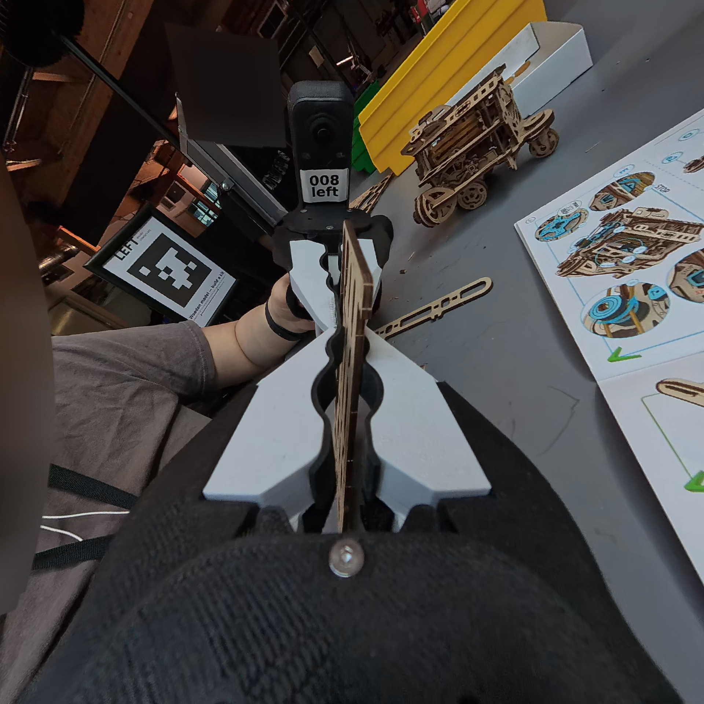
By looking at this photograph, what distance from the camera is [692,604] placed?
85 mm

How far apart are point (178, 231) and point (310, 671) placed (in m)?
1.01

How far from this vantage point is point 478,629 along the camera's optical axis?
0.04 m

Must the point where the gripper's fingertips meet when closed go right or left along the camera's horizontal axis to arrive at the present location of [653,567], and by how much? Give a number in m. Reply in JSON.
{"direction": "right", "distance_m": 0.097}

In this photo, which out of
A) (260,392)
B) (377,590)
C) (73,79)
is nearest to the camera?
(377,590)

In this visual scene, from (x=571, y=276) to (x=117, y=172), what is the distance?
6290 millimetres

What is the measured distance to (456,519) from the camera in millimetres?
59

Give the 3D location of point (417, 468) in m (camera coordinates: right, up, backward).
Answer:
(0.015, -0.027, -0.069)

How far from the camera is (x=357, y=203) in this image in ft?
2.02

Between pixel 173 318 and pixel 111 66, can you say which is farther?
pixel 111 66

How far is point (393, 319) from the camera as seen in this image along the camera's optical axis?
283 millimetres

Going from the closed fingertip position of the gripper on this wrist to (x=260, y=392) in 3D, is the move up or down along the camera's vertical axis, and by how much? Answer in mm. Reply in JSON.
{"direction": "down", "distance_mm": 26}

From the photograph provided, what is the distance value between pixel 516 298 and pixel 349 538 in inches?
7.42

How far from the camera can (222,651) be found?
41mm

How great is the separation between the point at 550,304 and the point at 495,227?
0.11 metres

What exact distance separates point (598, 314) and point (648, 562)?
9.9 centimetres

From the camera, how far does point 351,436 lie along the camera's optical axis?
0.13 metres

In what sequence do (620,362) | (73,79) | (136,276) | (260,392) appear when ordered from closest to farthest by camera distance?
1. (260,392)
2. (620,362)
3. (136,276)
4. (73,79)

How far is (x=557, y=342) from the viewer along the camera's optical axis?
156 millimetres

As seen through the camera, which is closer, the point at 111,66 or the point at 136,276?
the point at 136,276

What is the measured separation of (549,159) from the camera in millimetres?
248

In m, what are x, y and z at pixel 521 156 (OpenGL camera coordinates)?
(0.162, 0.188, -0.283)

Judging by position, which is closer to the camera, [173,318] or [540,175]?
[540,175]

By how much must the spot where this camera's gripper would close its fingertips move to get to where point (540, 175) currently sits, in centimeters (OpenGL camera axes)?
(15.8, 13.3, -9.2)

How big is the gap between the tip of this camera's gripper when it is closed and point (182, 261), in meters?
0.86

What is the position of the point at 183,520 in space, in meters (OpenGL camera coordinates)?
(-0.034, -0.034, -0.060)

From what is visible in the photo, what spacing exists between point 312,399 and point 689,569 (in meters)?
0.12
